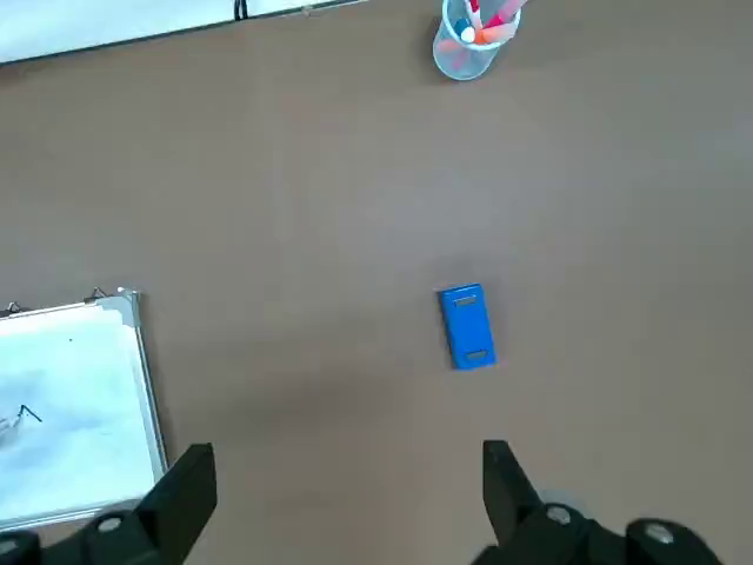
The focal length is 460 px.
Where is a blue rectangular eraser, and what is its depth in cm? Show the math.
Location: (464, 306)
Opposite edges: (460, 288), (476, 367)
Span in pixels = √((476 − 460)² + (367 − 288)²) = 81 px
True span ≈ 10.8 cm
Distance from the camera = focal length × true span / span in pixels = 460 × 10.8 / 81 = 61.3 cm
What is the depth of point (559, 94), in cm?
61.1
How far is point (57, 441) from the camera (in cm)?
62.4
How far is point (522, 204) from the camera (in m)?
0.618
